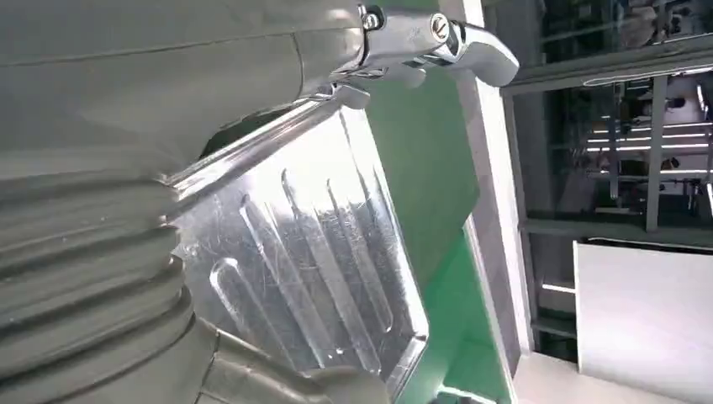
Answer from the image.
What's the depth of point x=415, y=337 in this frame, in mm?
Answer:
~431 millimeters.
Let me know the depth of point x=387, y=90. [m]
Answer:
~0.485 meters.
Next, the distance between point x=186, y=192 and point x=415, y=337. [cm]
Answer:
~32.3 centimeters.
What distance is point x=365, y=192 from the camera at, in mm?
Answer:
~349 millimeters.
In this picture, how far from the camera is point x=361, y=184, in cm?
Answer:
~34.6 centimeters.
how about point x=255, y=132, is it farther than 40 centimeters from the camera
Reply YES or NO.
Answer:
NO.
